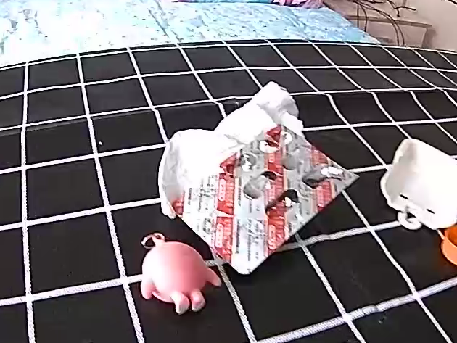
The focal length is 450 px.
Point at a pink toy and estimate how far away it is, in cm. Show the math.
Position in the image: (177, 274)
Edge pixels: (142, 260), (206, 289)
Size in pixels = √((206 − 142)² + (289 − 260)²) = 70 px
Actual size ≈ 3.2 cm
Depth = focal length × actual size ÷ size in pixels = 450 × 3.2 ÷ 70 = 20.6 cm
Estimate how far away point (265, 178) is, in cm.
24.6
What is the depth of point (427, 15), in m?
1.950
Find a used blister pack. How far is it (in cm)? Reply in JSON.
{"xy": [260, 200], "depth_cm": 23.7}
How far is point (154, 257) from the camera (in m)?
0.197
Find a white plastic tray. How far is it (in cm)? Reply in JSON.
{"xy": [427, 182], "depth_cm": 28.1}
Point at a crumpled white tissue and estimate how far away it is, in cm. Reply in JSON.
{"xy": [231, 138], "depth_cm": 26.0}
